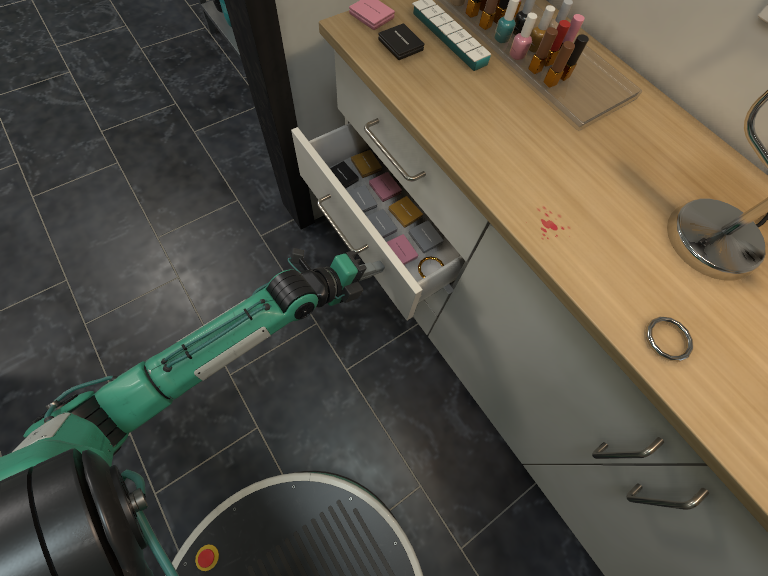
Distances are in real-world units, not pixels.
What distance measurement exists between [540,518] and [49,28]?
2.880 m

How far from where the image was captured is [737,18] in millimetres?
608

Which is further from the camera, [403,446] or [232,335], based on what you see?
[403,446]

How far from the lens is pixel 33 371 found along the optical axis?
123.3 cm

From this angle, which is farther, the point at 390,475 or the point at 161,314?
the point at 161,314

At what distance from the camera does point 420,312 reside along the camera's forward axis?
119.2 centimetres

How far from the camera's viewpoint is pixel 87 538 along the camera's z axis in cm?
22.6

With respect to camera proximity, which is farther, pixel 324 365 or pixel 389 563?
pixel 324 365

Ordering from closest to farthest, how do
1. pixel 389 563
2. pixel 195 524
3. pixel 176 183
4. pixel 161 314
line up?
pixel 389 563
pixel 195 524
pixel 161 314
pixel 176 183

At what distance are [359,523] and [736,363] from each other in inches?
30.21

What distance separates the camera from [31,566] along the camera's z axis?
0.212 metres

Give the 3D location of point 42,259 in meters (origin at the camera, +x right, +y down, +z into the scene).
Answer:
(-1.202, -0.100, 1.387)

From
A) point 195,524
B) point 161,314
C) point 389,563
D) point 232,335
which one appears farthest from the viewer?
point 161,314

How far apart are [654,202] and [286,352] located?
107.1 centimetres

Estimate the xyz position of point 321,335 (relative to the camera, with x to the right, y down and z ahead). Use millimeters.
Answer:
(-212, 161, 1335)

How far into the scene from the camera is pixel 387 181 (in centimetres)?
103.3

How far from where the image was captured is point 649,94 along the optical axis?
2.424 feet

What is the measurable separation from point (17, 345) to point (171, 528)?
0.778 meters

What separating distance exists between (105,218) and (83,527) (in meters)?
1.564

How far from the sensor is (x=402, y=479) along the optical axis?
1170 mm

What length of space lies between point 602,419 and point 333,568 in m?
0.638

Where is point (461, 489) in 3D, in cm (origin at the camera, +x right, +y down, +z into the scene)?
(23.0, 59.7, 116.9)

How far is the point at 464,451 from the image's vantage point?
1.212m
